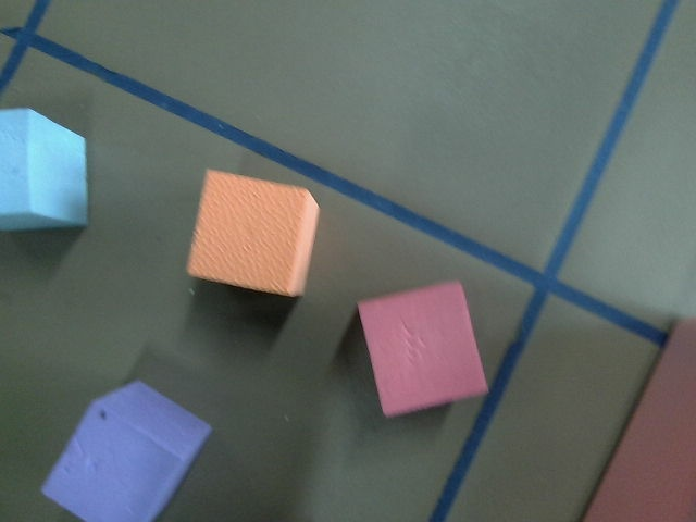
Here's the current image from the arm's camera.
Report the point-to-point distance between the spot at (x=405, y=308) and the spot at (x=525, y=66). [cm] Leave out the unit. 19.6
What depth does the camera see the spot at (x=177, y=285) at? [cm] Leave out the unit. 34.6
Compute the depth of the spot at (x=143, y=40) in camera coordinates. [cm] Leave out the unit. 35.4
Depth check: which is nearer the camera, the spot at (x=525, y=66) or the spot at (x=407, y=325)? spot at (x=407, y=325)
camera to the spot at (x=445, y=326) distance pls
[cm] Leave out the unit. 28.4
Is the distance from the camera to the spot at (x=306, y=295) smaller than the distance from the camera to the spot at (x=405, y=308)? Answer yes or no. No
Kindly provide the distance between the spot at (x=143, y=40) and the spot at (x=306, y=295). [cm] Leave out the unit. 21.4
